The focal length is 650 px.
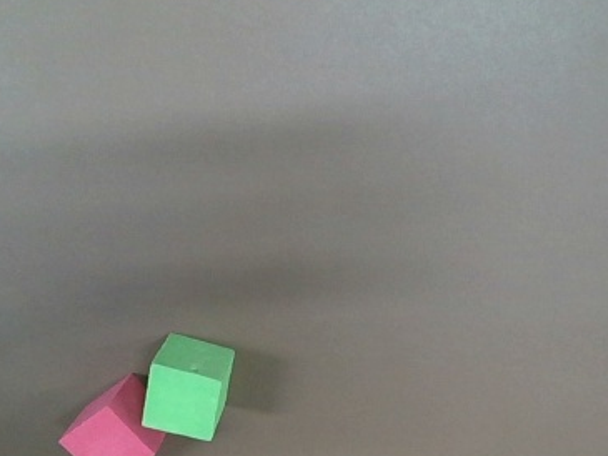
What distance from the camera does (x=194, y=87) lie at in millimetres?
519

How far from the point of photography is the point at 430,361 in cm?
55.5

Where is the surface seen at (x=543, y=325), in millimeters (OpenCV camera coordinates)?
(207, 83, 537)

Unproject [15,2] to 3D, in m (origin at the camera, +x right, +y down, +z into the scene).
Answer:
(-0.215, -0.168, 0.517)

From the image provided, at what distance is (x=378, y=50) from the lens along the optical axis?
499 mm

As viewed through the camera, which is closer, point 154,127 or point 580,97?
point 580,97

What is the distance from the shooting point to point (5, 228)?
1.841ft

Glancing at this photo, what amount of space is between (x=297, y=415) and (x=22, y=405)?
0.845 feet

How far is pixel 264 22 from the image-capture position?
1.648ft

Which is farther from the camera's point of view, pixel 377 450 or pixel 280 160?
pixel 377 450

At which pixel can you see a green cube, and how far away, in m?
(192,386), 0.516 m

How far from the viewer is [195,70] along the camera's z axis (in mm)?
515

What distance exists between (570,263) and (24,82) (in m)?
0.461

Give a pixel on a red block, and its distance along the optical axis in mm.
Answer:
(112, 431), 532 mm

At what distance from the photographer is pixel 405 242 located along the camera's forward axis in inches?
20.92

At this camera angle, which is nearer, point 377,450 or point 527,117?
point 527,117

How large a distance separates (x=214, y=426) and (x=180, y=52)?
30.2cm

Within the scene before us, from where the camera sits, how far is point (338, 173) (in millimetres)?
524

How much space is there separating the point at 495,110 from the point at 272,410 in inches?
12.69
